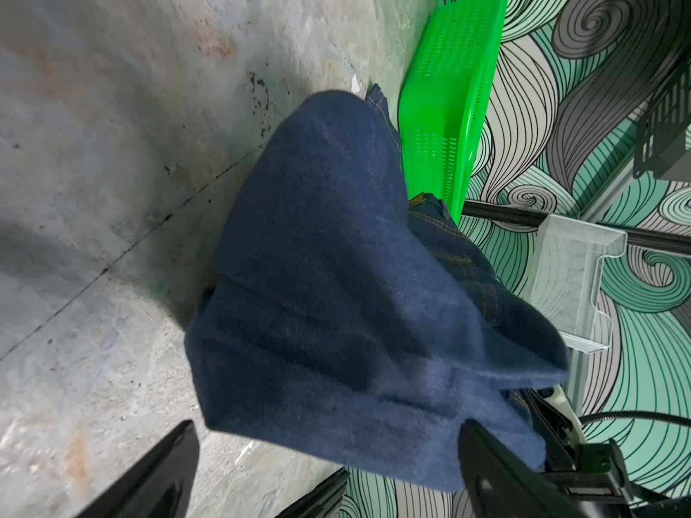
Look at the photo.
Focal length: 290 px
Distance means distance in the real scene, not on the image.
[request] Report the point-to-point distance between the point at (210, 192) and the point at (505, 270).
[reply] about 83.4cm
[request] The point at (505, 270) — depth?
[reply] about 81.3cm
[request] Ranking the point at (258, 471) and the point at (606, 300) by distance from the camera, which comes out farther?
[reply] the point at (606, 300)
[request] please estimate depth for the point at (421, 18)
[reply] about 42.1cm
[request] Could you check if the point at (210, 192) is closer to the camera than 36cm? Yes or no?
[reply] yes
